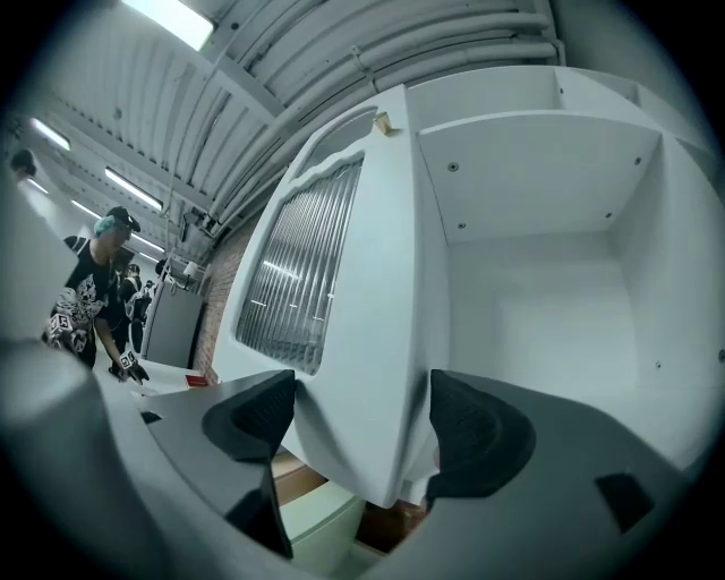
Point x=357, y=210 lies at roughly 0.138 m from the camera.
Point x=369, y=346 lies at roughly 0.090 m from the camera.
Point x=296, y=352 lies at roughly 0.133 m from the camera.
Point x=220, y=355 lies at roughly 0.193 m from the camera.
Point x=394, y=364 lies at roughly 0.080 m from the camera.
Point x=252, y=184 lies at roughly 1.261 m from the camera.
